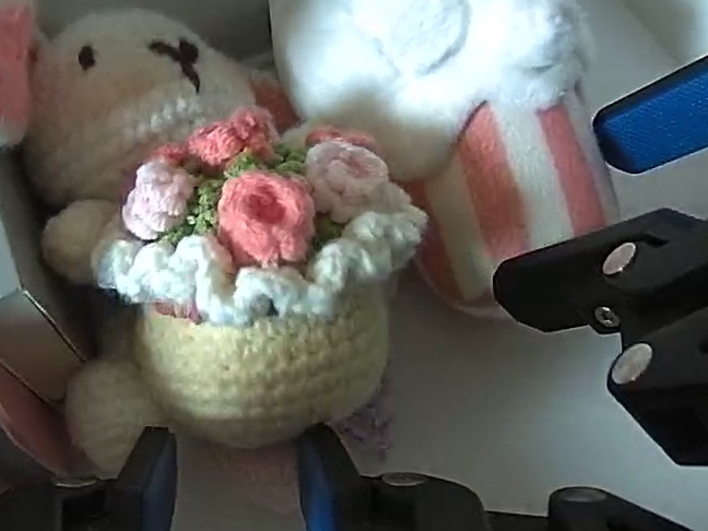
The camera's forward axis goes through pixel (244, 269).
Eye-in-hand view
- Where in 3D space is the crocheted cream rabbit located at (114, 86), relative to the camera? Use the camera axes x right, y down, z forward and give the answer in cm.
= -2.8, -3.6, 17.7
